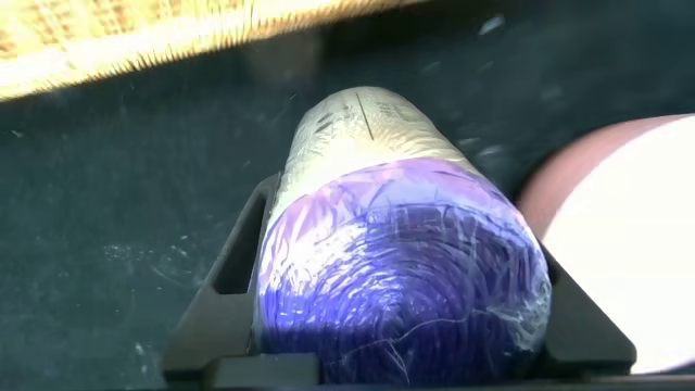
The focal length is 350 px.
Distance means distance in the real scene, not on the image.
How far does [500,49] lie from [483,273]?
18.3cm

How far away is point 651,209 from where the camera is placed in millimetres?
171

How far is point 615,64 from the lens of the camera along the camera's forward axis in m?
0.213

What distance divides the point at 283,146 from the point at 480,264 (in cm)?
16.4

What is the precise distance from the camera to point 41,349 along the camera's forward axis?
0.795 feet

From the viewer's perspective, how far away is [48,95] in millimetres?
187

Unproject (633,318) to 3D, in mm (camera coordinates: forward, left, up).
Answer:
(194, -164, -70)

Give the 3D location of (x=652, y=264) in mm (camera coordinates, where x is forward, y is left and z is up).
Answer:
(183, -164, -37)

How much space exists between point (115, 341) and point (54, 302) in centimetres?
4.7

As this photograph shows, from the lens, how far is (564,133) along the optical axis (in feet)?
0.741

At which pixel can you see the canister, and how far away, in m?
(396, 250), 0.062 m

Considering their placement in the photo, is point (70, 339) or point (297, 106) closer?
point (297, 106)

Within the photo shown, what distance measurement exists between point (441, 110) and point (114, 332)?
266mm

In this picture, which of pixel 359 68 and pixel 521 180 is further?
pixel 521 180

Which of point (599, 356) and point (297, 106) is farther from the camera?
point (297, 106)

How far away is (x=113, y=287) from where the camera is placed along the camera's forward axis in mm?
231

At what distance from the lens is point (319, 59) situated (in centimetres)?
19.4

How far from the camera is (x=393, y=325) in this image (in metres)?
0.064
